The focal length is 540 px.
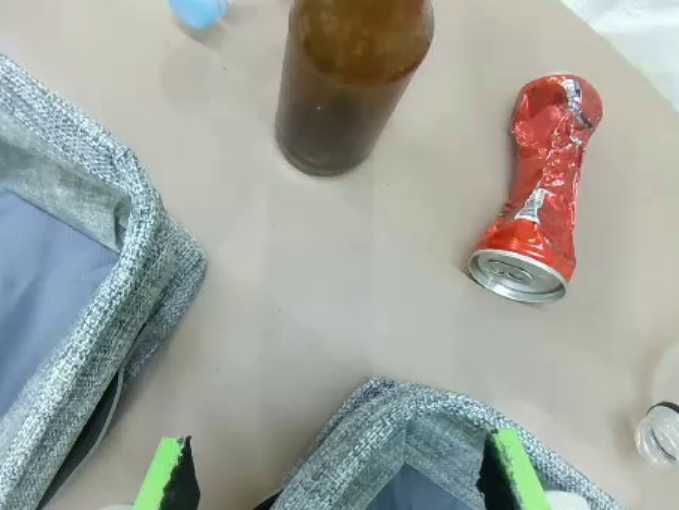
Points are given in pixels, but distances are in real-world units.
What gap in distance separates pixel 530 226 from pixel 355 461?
5.61 inches

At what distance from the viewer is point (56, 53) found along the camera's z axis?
27.8cm

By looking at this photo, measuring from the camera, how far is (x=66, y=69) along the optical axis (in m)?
0.28

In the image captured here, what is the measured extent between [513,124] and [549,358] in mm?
136

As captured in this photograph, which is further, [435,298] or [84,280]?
[435,298]

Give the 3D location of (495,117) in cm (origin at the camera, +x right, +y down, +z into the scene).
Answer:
(9.5, -8.5, 31.7)

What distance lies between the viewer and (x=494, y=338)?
0.29 metres

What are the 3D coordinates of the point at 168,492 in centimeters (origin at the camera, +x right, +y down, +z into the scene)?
(-3.8, 5.2, 10.7)

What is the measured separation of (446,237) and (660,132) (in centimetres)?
20.0

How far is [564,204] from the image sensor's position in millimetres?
259

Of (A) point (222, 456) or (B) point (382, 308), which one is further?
(B) point (382, 308)

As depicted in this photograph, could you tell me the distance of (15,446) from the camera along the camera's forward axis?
0.477 feet

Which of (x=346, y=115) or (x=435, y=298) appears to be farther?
(x=435, y=298)

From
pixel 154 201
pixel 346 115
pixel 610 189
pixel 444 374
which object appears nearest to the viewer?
pixel 154 201

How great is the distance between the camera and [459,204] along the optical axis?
0.30 meters

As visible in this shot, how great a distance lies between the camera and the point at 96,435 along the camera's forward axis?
231mm

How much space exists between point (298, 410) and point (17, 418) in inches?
5.54

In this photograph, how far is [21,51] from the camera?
27.5 centimetres

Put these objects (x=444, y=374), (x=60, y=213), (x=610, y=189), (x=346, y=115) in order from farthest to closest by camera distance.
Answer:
(x=610, y=189) → (x=444, y=374) → (x=60, y=213) → (x=346, y=115)

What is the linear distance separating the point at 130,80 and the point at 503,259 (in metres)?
0.22

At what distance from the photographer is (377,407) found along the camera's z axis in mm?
186

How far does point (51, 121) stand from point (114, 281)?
60 millimetres

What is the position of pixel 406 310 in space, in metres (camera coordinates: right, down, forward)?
(0.035, 0.029, 0.281)
